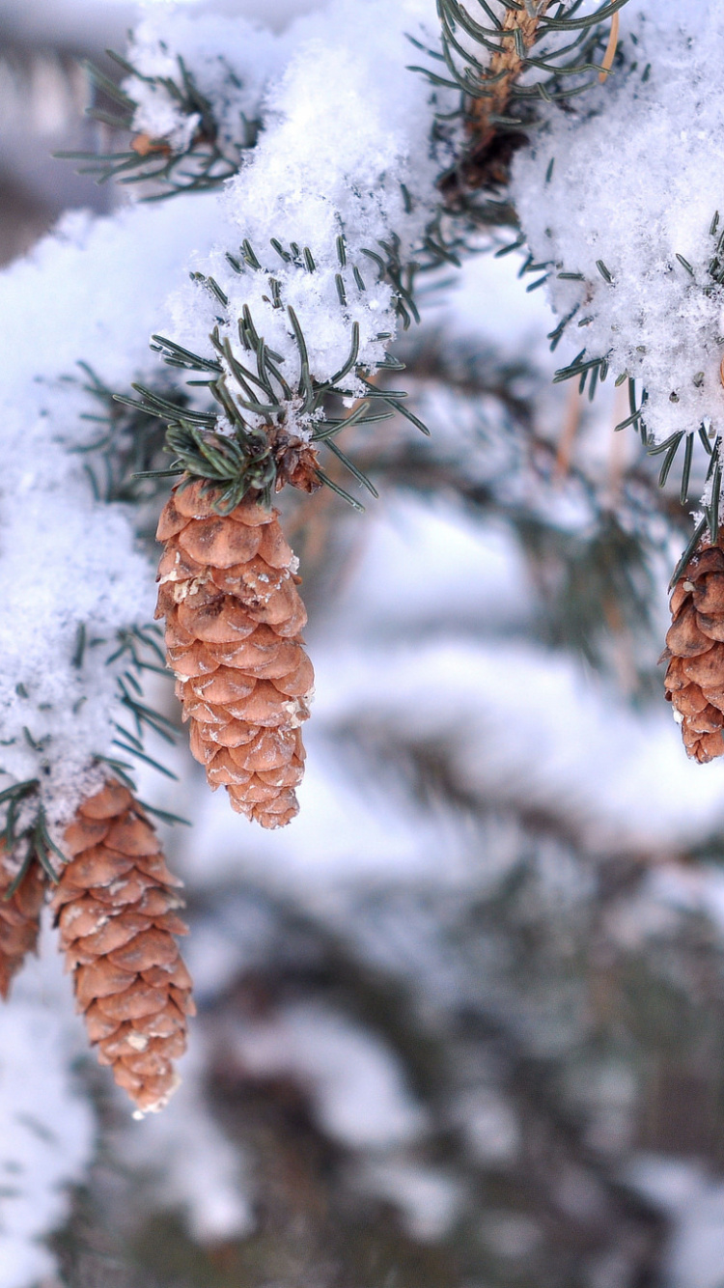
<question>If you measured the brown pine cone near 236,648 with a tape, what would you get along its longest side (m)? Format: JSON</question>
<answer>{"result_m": 0.054}</answer>
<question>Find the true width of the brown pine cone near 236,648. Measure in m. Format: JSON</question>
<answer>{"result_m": 0.021}</answer>
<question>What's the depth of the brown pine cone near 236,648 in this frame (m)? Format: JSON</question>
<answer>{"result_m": 0.165}</answer>
